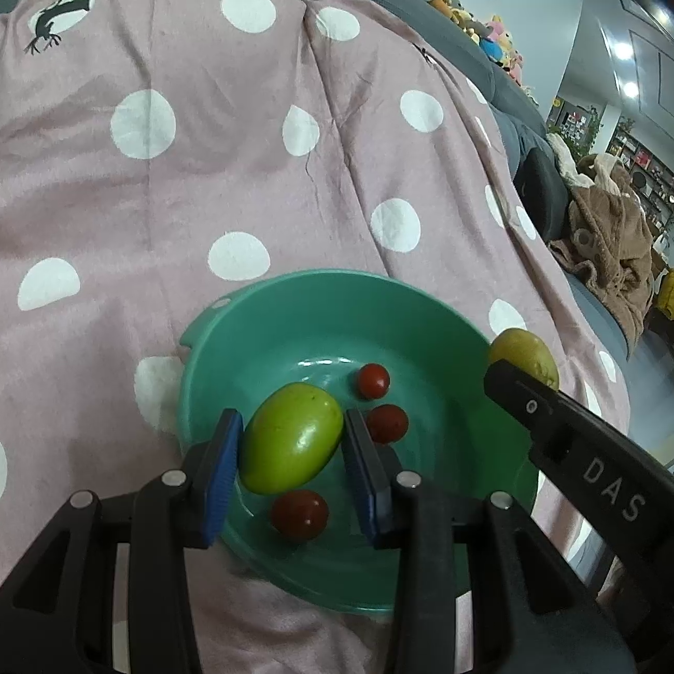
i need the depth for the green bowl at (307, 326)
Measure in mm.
229 mm

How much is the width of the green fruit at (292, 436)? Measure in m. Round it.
0.03 m

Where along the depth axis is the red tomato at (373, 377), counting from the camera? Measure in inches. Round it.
9 in

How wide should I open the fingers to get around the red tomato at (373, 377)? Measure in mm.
25 mm

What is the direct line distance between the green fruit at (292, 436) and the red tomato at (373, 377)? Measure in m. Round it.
0.14 m

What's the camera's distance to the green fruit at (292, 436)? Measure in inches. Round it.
4 in

